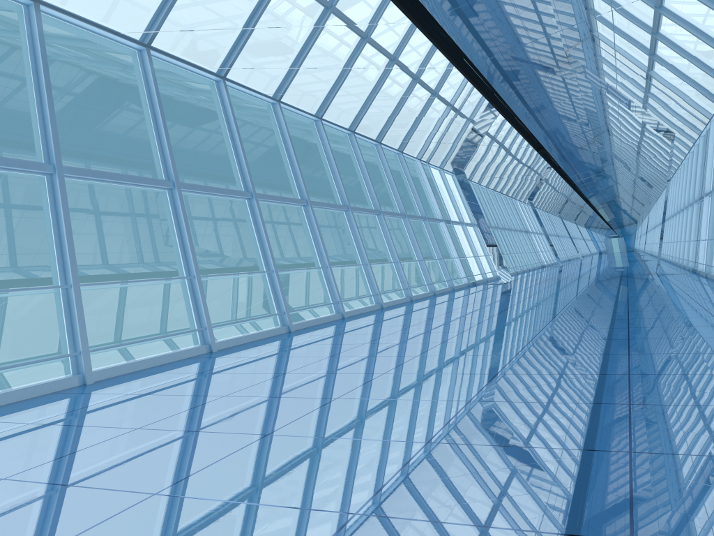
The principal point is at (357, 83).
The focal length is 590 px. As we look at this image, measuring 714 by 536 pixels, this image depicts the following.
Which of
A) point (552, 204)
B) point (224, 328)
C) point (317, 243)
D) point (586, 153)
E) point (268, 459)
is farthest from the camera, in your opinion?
point (552, 204)

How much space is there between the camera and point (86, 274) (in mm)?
46105

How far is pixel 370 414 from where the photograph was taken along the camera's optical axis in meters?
3.86

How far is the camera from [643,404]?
11.9 ft

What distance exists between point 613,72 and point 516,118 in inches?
96.9

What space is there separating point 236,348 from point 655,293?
8442mm

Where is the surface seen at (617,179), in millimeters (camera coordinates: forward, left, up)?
(27490, -12127, -4459)

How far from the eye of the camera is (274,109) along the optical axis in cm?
1285

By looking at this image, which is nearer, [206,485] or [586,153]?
[206,485]

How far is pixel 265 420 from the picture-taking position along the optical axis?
154 inches

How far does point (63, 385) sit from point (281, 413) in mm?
2822

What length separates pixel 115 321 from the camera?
44048 millimetres

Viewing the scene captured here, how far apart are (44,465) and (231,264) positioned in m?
38.1

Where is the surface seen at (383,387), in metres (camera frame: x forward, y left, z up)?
(4.67, -0.21, -2.40)

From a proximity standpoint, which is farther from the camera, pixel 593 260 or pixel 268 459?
pixel 593 260

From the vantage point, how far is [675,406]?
3.54m

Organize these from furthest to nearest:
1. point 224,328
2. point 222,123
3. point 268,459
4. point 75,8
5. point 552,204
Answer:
point 222,123, point 552,204, point 224,328, point 75,8, point 268,459

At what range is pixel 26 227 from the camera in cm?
4877

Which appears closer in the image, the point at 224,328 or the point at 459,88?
the point at 459,88

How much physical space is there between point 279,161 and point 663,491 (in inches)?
1514

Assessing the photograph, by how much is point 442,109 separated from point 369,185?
4.88 m

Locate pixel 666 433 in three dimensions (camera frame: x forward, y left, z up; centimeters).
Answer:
(305, -160, -180)

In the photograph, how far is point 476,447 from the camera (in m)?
3.05
